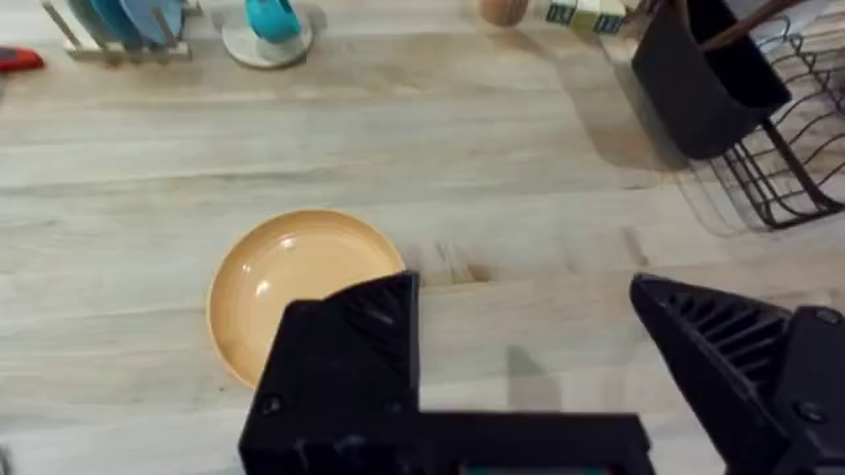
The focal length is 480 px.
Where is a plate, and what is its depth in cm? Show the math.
Position in the image: (314, 251)
Edge pixels: (213, 340), (362, 223)
Span in pixels = √((362 − 213)² + (340 − 223)²) = 189 px
True span ≈ 17.2 cm
Distance from the camera = focal length × true span / span in pixels = 480 × 17.2 / 189 = 43.7 cm
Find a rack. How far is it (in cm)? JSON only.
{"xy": [782, 186], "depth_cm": 53.4}
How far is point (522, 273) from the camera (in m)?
0.475
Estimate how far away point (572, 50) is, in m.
0.596
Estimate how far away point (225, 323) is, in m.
0.433
